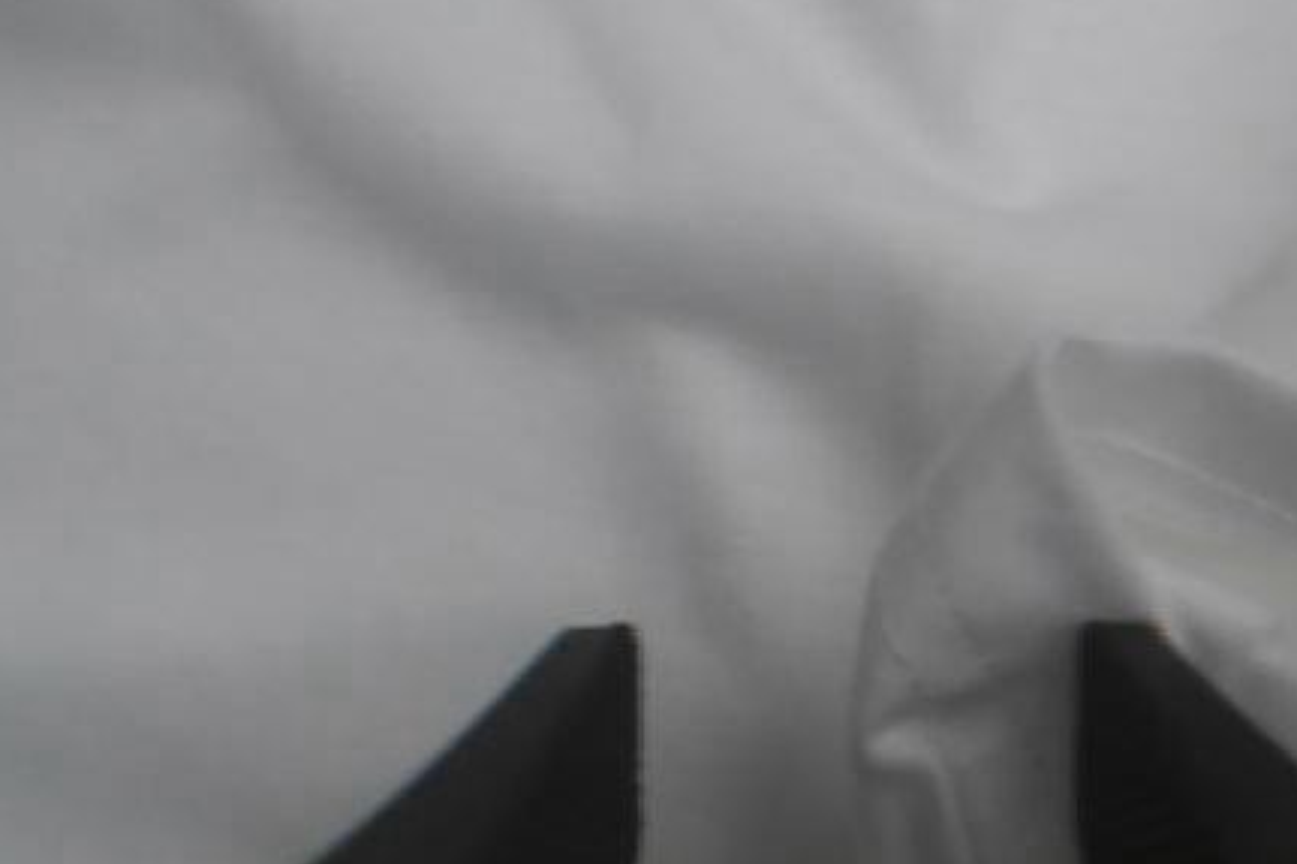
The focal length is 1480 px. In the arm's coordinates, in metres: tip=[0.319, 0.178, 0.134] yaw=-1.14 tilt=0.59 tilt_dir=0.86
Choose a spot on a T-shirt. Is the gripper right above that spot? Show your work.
T-shirt: at (323, 142)
Going straight down, the gripper lands at: (881, 720)
Error right in the image ≈ -0.084 m
Error up in the image ≈ 0.069 m
Image right, in the arm's axes = (cos(yaw), sin(yaw)) = (cos(-1.14), sin(-1.14)) = (0.418, -0.909)
Image up, in the arm's axes = (-sin(yaw), cos(yaw)) = (0.909, 0.418)
Move = error right × image right + error up × image up = -0.084 × (0.418, -0.909) + 0.069 × (0.909, 0.418) = (0.028, 0.105) m
New position = tip + move = (0.319, 0.178) + (0.028, 0.105) = (0.347, 0.283) m
Distance to move = √(0.028² + 0.105²) = 0.109 m
Lined up (within 0.02 m)? 0.109 ≥ 0.02, so no
